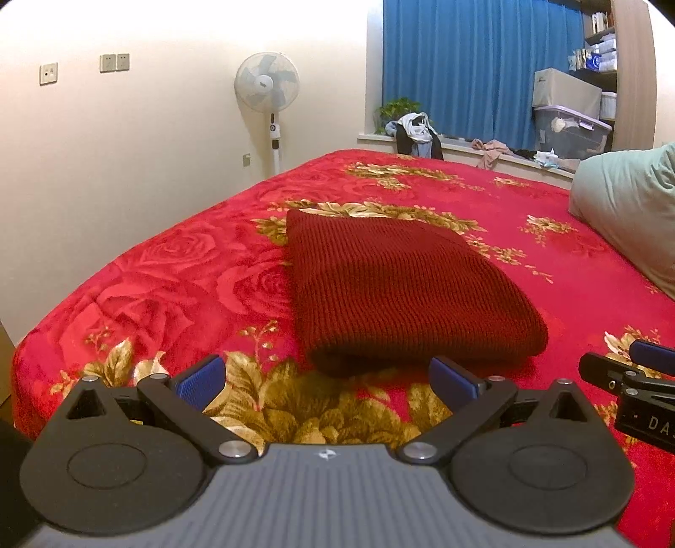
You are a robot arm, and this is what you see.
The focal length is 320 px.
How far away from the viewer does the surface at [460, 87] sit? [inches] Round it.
82 in

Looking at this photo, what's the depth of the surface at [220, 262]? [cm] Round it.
49 cm

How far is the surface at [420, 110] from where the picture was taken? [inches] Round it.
84 in

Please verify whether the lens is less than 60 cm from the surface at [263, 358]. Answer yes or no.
yes

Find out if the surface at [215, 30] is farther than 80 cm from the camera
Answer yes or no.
yes

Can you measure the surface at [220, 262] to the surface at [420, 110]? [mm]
2282 mm

